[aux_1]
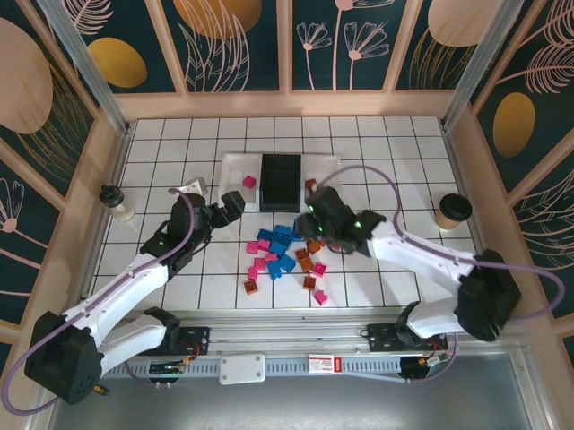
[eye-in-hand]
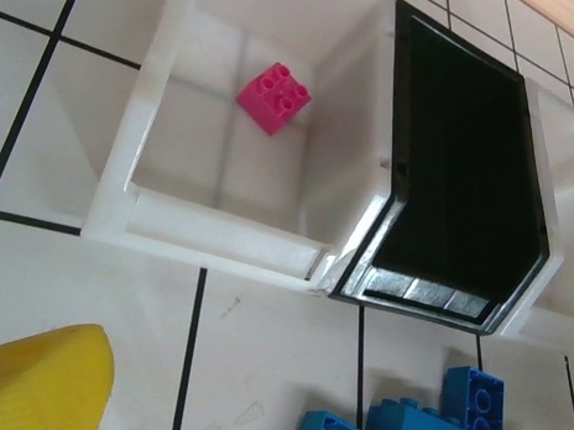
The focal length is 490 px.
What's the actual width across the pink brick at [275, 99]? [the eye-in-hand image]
approx. 3.7 cm

